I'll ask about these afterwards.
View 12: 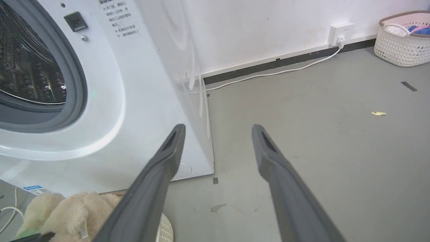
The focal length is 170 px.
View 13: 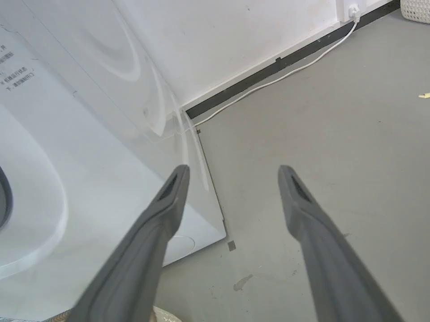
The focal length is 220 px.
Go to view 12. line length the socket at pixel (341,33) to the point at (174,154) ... 99.7 cm
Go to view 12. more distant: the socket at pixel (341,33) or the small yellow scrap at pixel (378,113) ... the socket
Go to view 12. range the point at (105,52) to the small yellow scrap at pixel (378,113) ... 81.7 cm
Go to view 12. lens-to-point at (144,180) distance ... 7.0 cm
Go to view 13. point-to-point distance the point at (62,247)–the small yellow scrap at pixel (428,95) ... 86.2 cm
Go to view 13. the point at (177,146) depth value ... 46.5 cm
